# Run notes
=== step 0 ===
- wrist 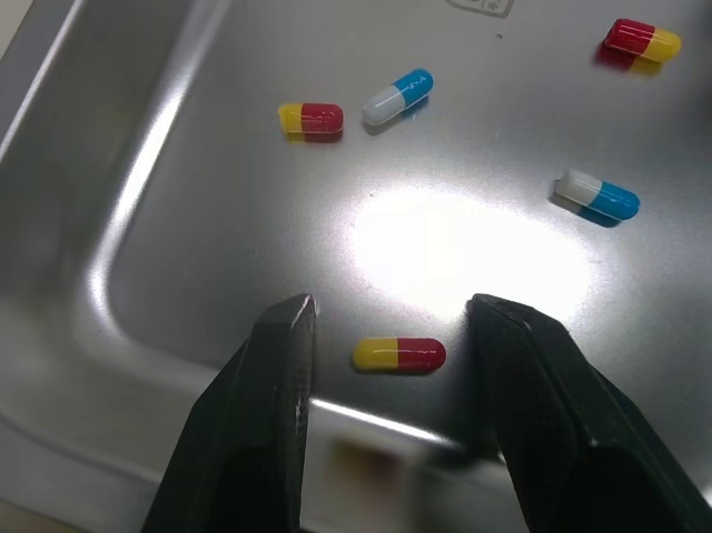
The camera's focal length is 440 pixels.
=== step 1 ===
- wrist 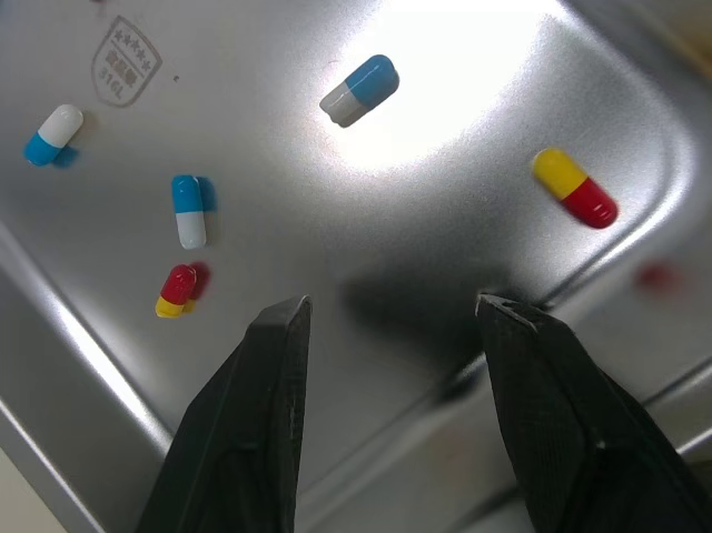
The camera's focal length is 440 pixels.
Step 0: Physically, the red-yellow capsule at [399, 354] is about 0.8 inches in length.
